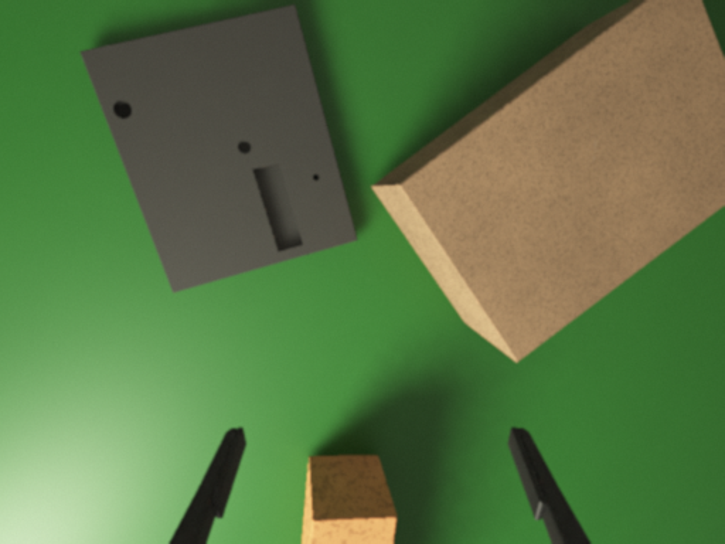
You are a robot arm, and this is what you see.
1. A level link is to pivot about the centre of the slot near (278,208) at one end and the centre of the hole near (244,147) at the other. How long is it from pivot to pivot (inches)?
1.7
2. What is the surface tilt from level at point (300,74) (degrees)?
0
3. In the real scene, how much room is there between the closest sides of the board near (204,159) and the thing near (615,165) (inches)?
0.8
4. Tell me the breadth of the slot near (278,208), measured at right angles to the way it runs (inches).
0.7
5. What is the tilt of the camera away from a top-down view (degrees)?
15
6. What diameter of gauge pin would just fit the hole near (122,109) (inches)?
0.4
